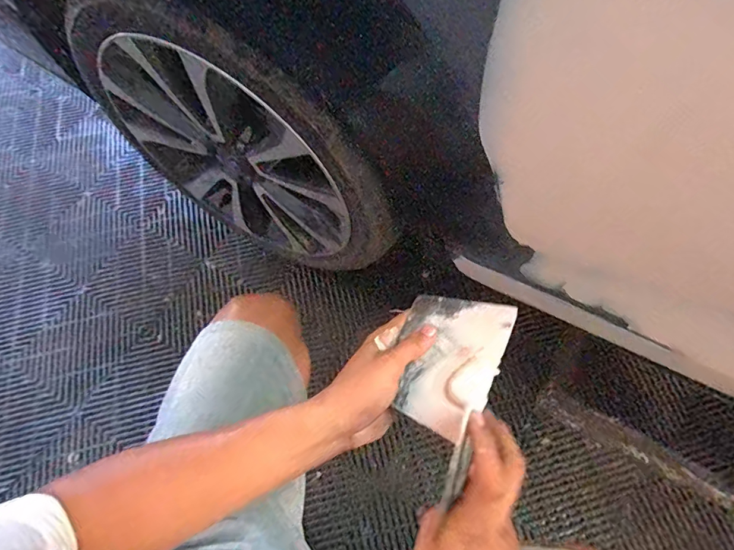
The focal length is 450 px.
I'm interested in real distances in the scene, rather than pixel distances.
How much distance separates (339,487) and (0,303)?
0.89 m

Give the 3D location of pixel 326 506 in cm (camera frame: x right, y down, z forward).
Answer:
(-7.5, 43.7, 84.7)

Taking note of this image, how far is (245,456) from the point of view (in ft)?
1.28

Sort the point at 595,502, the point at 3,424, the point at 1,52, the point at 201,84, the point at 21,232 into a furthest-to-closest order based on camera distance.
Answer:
the point at 1,52
the point at 21,232
the point at 3,424
the point at 595,502
the point at 201,84

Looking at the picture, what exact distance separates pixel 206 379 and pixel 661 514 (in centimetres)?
83.0

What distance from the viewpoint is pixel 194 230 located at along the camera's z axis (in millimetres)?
1131

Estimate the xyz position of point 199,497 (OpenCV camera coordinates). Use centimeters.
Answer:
(-14.1, 18.8, 38.5)

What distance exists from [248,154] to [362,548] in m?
0.73

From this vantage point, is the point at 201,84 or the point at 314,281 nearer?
the point at 201,84

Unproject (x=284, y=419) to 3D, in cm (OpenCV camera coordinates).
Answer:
(-7.1, 12.7, 39.5)

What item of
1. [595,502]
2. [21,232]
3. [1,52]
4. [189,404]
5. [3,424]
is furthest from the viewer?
[1,52]

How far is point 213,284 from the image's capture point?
1065mm

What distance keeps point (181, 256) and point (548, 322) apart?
862 mm

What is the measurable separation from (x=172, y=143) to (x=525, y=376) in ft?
2.73

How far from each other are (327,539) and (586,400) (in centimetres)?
57.5

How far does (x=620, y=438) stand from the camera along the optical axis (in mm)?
866

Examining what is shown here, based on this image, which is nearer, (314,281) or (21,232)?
(314,281)

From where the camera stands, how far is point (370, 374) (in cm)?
40.0

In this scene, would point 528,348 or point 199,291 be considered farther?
point 199,291

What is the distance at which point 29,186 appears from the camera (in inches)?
48.64

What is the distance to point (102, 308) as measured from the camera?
41.21 inches

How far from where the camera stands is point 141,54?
664 millimetres

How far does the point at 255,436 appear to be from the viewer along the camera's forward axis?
0.39 m
